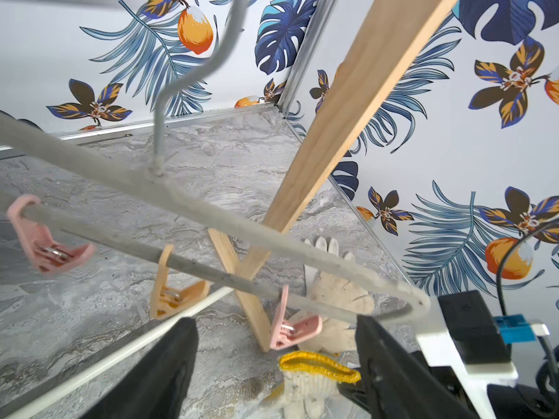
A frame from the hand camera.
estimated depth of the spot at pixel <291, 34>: 60.1 centimeters
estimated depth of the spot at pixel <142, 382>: 6.5 centimeters
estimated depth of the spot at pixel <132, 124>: 51.7 centimeters
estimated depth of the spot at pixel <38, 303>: 32.5 centimeters
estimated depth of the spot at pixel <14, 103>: 38.4 centimeters
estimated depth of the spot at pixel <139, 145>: 49.4 centimeters
